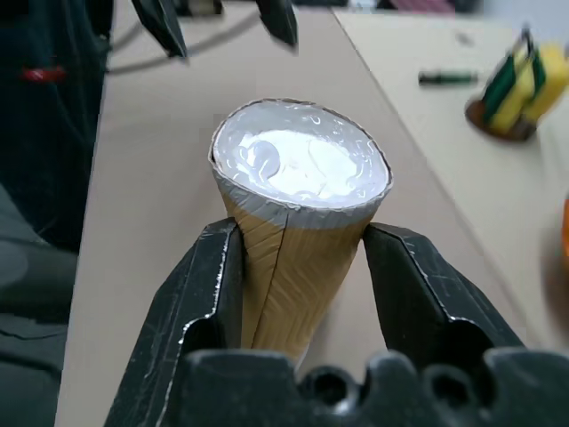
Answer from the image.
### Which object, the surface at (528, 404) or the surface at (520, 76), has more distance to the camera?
The surface at (520, 76) sits farther back.

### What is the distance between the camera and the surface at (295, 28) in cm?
Somewhere near 23.8 centimeters.

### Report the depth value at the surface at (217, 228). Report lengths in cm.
I'd estimate 9.2 centimeters.

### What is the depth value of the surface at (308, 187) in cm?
Approximately 8.9 centimeters.

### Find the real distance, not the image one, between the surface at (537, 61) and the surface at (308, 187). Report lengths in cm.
Somewhere around 49.4 centimeters.

